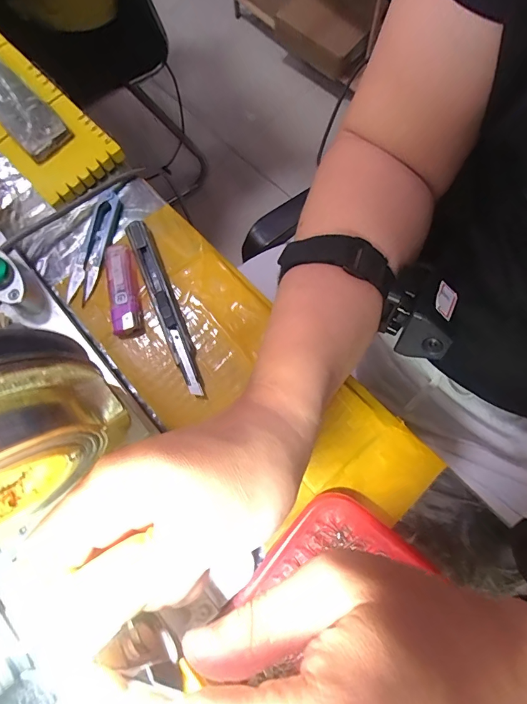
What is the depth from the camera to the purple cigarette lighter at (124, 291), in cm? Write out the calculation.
Edges: (117, 244), (129, 338)
Physical size across the line of sight ≈ 7.8 cm
Apparent size = √((129 − 117)² + (338 − 244)²) = 95 px
Focal length ≈ 390 px
Distance from the camera = focal length × physical size ÷ apparent size = 390 × 7.8 ÷ 95 = 32.0 cm
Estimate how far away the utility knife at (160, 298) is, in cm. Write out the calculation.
Edges: (134, 221), (200, 398)
Physical size across the line of sight ≈ 15.2 cm
Apparent size = √((200 − 134)² + (398 − 221)²) = 189 px
Distance from the camera = focal length × physical size ÷ apparent size = 390 × 15.2 ÷ 189 = 31.4 cm
